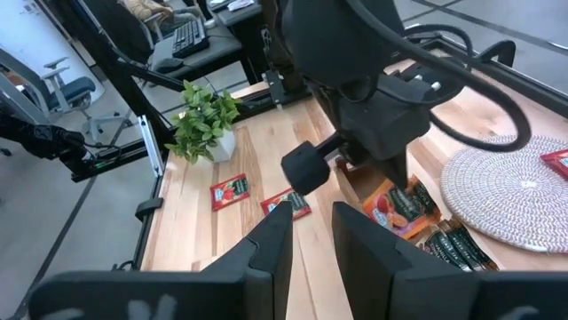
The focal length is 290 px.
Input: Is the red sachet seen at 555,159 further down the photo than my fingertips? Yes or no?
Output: No.
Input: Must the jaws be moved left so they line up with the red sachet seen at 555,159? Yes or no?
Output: No.
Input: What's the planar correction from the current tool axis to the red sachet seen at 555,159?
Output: Right: 34.5 cm, then down: 7.4 cm.
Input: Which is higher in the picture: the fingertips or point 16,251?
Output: The fingertips.
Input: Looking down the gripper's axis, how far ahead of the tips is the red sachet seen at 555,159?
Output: 26.0 cm.
